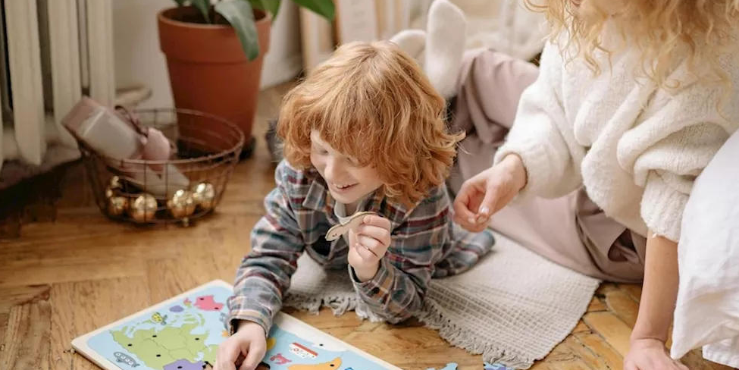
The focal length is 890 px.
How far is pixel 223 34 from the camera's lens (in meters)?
1.69

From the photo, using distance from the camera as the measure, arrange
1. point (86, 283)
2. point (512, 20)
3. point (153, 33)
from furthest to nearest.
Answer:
1. point (512, 20)
2. point (153, 33)
3. point (86, 283)

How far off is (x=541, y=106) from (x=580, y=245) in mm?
246

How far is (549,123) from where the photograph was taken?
1.27 m

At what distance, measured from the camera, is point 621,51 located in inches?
43.5

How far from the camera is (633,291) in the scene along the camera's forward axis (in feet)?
4.46

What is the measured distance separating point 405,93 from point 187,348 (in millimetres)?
429

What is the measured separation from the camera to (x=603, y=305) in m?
1.32

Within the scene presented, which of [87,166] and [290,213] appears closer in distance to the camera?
[290,213]

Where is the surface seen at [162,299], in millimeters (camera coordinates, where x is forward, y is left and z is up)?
(1285, 298, -164)

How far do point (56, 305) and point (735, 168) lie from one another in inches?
35.9

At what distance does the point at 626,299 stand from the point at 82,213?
92 centimetres

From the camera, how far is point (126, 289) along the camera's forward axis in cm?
131

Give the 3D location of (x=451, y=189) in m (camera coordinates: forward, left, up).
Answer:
(1.59, -0.15, -0.01)

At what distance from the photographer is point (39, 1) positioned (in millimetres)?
1501

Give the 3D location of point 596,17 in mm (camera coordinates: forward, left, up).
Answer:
(1015, -262, 194)

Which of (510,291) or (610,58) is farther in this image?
(510,291)

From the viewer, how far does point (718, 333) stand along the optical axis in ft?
3.38

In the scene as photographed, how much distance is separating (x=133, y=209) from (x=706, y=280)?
0.92 m

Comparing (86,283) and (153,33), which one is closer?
(86,283)

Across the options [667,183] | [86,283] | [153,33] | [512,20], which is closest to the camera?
[667,183]

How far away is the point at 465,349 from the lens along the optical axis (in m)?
1.19

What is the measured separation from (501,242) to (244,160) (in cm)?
61
